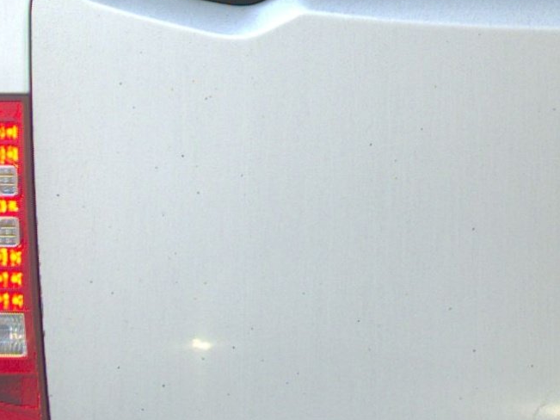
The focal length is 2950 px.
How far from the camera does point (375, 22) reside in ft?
18.7

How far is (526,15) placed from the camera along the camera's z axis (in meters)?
5.67

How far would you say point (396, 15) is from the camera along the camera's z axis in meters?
5.70

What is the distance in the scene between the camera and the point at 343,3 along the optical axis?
6.15 metres
